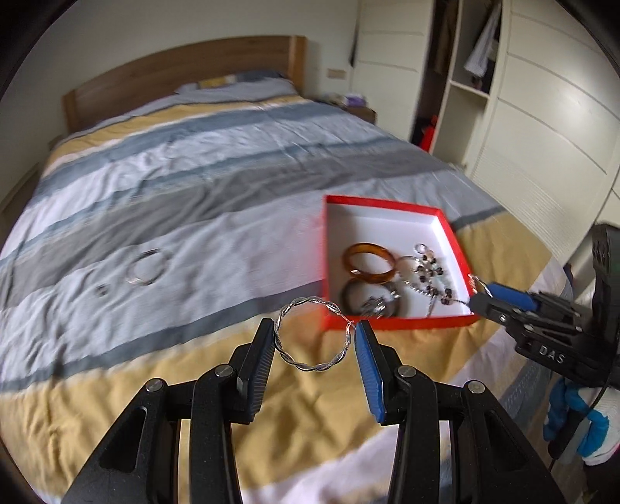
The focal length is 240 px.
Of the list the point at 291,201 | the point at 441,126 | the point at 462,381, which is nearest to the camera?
the point at 462,381

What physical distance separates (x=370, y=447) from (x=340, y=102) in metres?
2.095

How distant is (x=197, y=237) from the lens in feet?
1.123

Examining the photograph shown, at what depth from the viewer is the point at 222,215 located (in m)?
0.381

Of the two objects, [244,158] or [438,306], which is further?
[244,158]

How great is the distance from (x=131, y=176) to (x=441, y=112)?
1.668 metres

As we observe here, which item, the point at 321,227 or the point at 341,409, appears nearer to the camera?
the point at 341,409

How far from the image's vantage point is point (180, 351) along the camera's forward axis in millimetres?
219

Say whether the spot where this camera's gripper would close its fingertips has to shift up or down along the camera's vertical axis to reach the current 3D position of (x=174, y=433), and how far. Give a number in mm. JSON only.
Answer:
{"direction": "down", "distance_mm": 19}

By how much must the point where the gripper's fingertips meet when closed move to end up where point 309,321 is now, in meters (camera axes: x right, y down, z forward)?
(-0.007, 0.030, 0.135)

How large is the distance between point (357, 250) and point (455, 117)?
1.602 meters

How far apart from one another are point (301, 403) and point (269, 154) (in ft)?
1.863

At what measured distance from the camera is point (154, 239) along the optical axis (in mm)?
331

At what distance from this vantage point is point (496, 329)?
260mm

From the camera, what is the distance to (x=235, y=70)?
1.188m

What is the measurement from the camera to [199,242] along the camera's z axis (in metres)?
0.335

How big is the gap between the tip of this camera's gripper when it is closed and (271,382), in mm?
123

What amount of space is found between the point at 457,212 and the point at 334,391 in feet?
1.381

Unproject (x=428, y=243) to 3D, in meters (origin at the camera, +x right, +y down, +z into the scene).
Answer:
(0.190, -0.036, 0.368)

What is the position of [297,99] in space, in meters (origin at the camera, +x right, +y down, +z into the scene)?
(-0.107, -0.979, 1.176)

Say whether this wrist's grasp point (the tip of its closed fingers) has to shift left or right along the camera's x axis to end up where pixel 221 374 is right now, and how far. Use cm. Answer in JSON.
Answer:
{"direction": "left", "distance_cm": 3.1}

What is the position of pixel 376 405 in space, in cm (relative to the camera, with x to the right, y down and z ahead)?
(2.0, 4.5, 6.6)

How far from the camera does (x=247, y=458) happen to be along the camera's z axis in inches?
6.13

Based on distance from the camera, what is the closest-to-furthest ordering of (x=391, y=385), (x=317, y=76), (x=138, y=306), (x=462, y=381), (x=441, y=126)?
(x=391, y=385), (x=462, y=381), (x=138, y=306), (x=441, y=126), (x=317, y=76)

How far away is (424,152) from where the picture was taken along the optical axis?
2.251 feet

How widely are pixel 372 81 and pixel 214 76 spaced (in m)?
1.204

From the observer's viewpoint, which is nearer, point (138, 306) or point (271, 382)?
point (271, 382)
